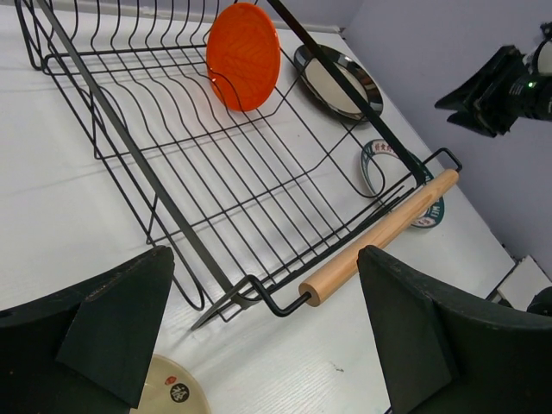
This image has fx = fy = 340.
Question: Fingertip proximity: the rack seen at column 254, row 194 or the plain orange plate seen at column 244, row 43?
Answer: That would be the rack.

